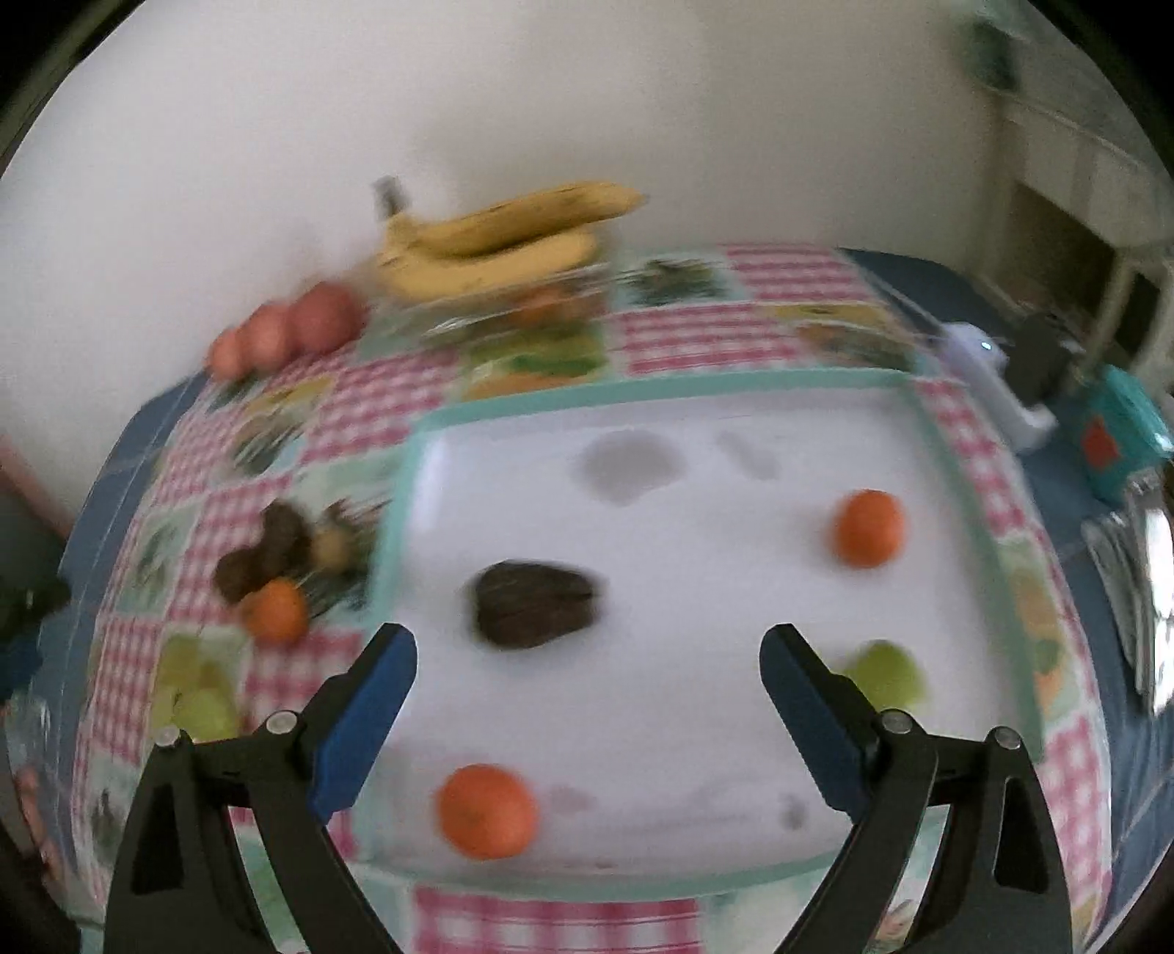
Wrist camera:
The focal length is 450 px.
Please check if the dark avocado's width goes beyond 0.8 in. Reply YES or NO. YES
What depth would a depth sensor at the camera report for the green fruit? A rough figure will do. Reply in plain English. Somewhere near 5 in.
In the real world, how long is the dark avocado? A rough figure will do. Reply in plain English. Around 2 in long.
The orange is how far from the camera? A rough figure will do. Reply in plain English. Maybe 7 in.
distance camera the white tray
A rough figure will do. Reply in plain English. The camera is 9 in from the white tray.
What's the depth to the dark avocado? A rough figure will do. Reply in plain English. The depth is 7 in.
